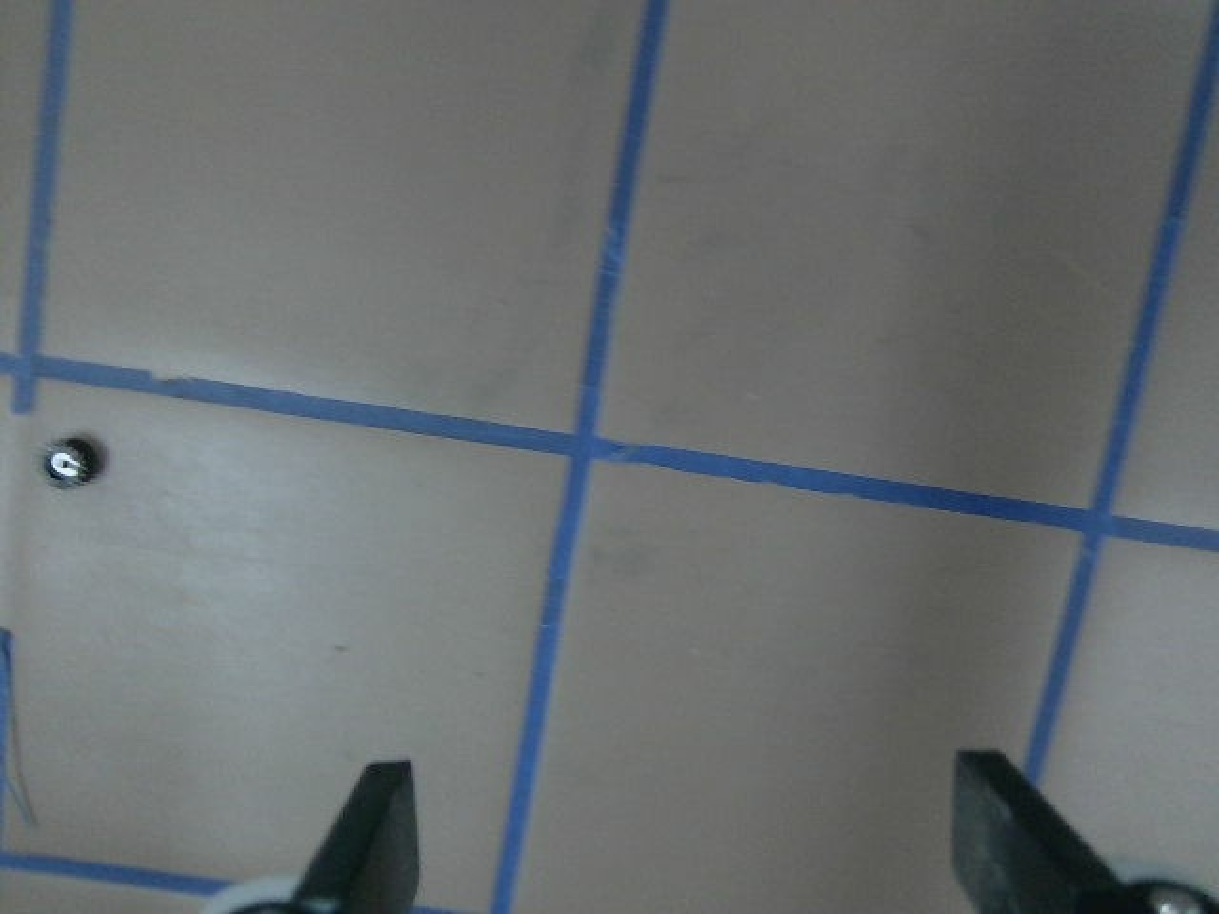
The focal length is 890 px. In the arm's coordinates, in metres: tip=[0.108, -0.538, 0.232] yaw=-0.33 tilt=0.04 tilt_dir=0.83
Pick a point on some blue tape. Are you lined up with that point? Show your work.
Blue tape: pixel (65, 29)
Going straight down, the gripper lands at: (632, 545)
Gap right in the image: about -0.231 m
Gap up in the image: about 0.227 m
Image right, in the arm's axes = (cos(yaw), sin(yaw)) = (cos(-0.33), sin(-0.33)) = (0.946, -0.324)
Image up, in the arm's axes = (-sin(yaw), cos(yaw)) = (0.324, 0.946)
Move = gap right * image right + gap up * image up = -0.231 * (0.946, -0.324) + 0.227 * (0.324, 0.946) = (-0.145, 0.290) m
Target = tip + move = (0.108, -0.538) + (-0.145, 0.290) = (-0.037, -0.248) m
Distance to move = sqrt((-0.145)^2 + 0.290^2) = 0.324 m
Lined up (within 0.02 m)? 0.324 >= 0.02, so no
